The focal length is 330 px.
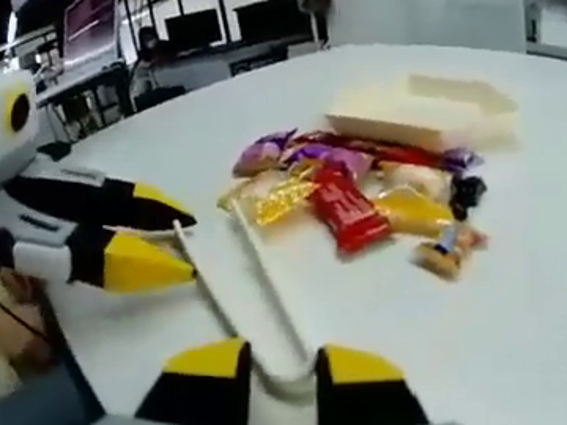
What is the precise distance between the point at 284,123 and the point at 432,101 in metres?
0.192

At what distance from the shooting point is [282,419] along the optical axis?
10.8cm

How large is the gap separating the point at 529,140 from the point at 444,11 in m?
2.390

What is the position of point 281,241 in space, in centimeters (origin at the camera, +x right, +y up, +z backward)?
(-0.1, -1.8, -20.3)

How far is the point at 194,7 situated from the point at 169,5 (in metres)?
0.541

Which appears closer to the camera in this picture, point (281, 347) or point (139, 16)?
point (281, 347)

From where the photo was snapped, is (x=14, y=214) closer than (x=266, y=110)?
Yes

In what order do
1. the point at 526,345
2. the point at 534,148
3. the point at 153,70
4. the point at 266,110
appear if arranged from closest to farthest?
the point at 526,345, the point at 534,148, the point at 266,110, the point at 153,70

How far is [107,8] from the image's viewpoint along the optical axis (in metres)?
0.605

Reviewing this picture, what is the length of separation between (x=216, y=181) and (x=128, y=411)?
0.213 m

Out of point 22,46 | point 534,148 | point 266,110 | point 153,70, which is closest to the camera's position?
point 534,148

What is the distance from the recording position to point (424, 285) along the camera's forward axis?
0.151 meters

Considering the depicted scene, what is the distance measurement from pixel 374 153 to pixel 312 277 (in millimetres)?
130

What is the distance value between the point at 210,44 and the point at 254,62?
826 mm

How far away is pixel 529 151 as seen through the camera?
9.50 inches

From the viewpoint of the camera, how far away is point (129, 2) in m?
4.176

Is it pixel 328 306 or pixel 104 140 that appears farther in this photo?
pixel 104 140

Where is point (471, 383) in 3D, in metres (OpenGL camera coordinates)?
(0.073, -0.068, -0.101)

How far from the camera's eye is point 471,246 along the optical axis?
0.528 ft

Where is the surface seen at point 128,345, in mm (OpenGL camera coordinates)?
(-79, -70, -147)

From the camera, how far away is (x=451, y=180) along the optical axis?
203 mm

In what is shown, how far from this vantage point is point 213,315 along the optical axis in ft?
0.523

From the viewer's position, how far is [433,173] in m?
0.203
